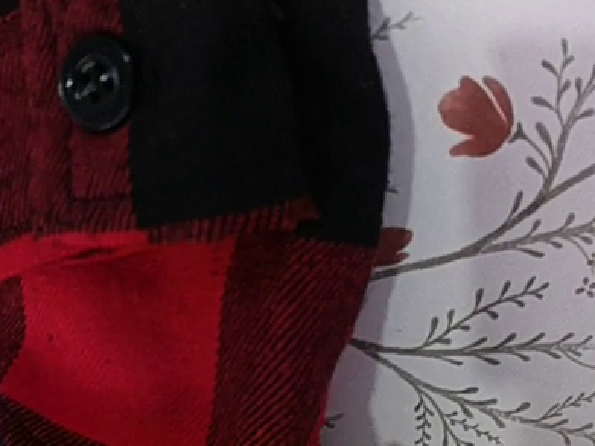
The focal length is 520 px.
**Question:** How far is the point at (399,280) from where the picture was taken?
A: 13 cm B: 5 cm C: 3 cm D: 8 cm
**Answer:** D

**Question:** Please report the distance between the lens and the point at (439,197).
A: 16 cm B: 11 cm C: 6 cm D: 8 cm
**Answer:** D

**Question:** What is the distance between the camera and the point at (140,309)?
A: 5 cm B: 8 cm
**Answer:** B

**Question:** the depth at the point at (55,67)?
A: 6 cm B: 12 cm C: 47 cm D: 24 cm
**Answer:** A

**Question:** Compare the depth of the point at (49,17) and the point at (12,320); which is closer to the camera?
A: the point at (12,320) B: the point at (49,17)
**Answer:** B

